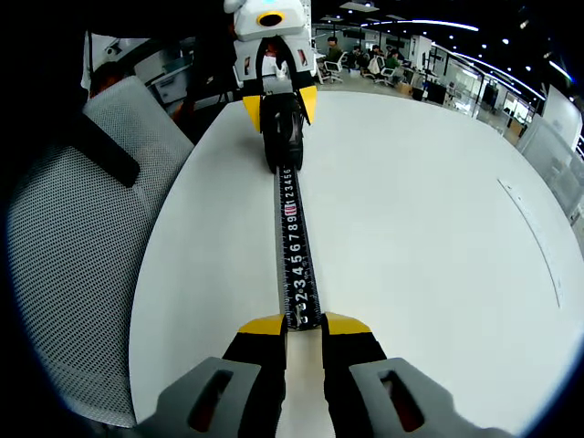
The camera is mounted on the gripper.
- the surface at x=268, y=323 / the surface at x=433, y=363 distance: 131 mm
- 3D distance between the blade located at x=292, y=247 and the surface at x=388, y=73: 5154 mm
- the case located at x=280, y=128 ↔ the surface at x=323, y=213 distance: 101 mm
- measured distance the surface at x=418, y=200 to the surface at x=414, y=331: 144 mm
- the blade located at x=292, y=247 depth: 151 mm
